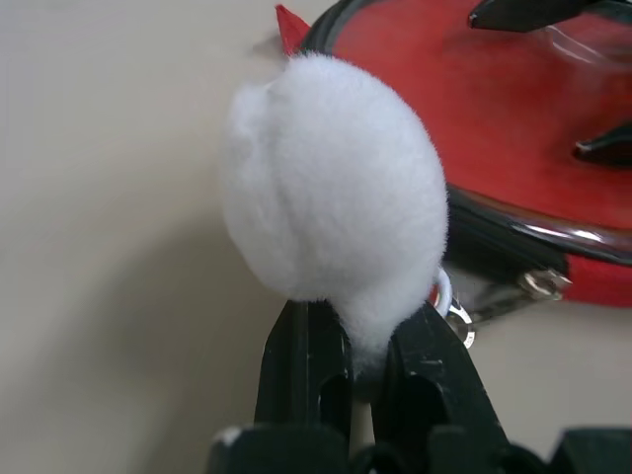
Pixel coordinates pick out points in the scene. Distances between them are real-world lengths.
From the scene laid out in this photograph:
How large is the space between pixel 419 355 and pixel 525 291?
2.66 inches

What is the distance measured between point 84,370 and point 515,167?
0.138 metres

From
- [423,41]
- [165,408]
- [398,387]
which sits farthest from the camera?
[423,41]

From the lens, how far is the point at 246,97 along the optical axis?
0.064 meters

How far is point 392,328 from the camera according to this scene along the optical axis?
6.5cm

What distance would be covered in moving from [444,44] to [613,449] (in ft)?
0.505

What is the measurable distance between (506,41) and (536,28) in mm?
19

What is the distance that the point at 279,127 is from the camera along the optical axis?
60 millimetres

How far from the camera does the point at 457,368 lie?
0.062 m

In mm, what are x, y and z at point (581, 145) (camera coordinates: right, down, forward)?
(88, -31, 125)

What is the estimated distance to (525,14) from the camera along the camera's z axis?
0.168 meters

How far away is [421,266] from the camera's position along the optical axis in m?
0.064

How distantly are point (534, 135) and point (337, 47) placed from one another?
0.079 metres

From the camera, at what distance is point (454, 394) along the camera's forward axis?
0.190 ft

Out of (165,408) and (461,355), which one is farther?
(165,408)

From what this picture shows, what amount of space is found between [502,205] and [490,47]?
0.321 ft

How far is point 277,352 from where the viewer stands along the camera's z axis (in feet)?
0.214

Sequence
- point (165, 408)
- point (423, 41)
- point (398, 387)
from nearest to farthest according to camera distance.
point (398, 387), point (165, 408), point (423, 41)

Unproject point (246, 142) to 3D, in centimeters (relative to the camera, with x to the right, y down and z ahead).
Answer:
(-1.1, -1.6, 6.2)

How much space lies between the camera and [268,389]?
0.060 metres

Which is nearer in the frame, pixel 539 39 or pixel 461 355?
pixel 461 355

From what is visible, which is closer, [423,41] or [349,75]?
[349,75]

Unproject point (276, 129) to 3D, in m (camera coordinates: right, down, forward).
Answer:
(-0.006, -0.017, 0.061)
